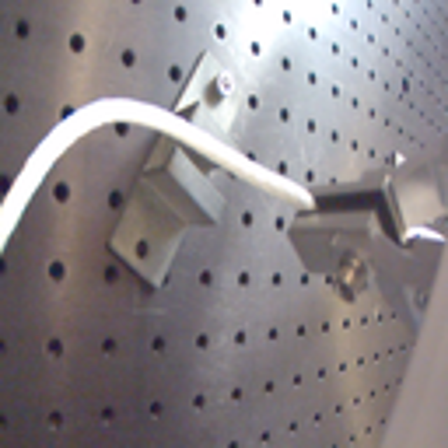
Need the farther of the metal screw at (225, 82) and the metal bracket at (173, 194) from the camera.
The metal screw.

